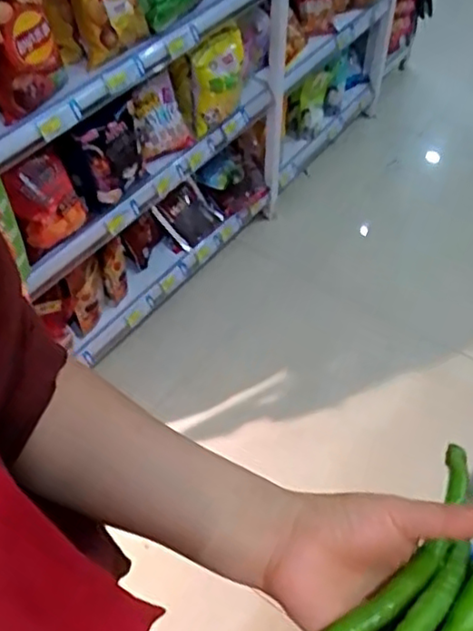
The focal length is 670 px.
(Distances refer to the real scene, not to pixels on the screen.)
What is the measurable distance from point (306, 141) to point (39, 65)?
1347 millimetres

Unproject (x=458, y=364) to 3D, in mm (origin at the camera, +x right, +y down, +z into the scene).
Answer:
(552, 122, 1696)

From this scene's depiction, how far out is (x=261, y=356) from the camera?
2125 mm

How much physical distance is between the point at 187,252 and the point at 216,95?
1.500 feet

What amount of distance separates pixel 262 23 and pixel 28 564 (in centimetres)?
168.2

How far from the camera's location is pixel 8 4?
1025mm

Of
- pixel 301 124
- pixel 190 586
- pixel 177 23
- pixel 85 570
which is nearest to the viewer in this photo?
pixel 85 570

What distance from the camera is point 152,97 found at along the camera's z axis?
1460 mm

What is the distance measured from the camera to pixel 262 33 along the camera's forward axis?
5.571 feet

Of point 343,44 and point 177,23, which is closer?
point 177,23

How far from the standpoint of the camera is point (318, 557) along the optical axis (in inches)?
13.78

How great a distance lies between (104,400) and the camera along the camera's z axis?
407 mm

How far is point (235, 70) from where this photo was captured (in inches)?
60.87

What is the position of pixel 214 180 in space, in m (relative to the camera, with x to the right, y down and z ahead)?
(-0.063, -0.387, 1.913)

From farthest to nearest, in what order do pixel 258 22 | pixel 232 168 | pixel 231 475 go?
pixel 232 168 > pixel 258 22 > pixel 231 475

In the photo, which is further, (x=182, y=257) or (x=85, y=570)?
(x=182, y=257)

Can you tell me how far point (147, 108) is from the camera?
1462mm

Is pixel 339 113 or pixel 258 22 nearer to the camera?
pixel 258 22

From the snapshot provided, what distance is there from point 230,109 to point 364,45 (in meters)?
0.94

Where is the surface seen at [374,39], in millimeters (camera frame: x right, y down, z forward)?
(464, -931, 2274)

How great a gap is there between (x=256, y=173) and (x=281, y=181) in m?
0.14

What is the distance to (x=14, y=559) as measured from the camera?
220 mm

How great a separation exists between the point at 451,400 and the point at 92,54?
110.6 cm
